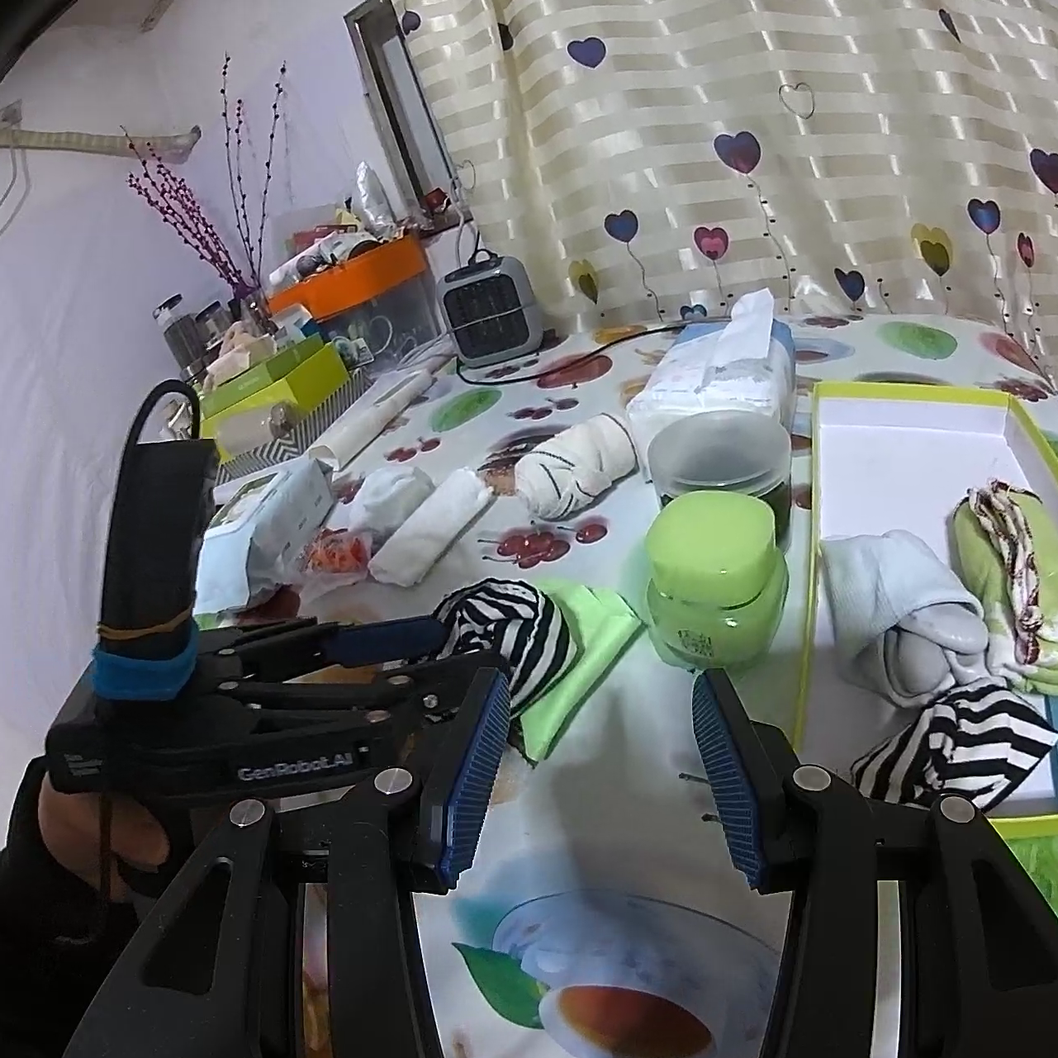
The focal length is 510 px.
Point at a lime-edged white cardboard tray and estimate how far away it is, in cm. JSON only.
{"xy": [914, 430], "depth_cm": 29.4}
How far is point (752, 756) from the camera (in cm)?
8.4
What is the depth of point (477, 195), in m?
0.568
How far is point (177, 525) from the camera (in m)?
0.100
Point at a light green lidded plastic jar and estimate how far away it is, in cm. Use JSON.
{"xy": [715, 578], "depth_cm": 17.4}
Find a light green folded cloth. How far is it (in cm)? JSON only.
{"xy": [590, 645], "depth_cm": 21.7}
